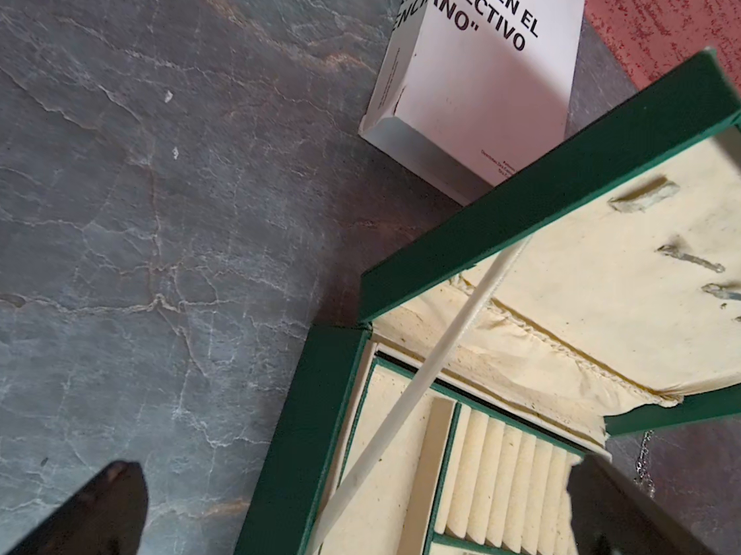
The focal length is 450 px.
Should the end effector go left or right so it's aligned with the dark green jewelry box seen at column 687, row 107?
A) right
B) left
A
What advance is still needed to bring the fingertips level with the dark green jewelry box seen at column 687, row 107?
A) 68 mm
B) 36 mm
A
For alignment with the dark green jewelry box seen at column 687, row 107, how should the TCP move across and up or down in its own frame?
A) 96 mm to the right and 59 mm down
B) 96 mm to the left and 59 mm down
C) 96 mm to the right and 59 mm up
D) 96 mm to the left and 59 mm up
C
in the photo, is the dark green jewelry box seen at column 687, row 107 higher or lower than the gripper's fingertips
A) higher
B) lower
A
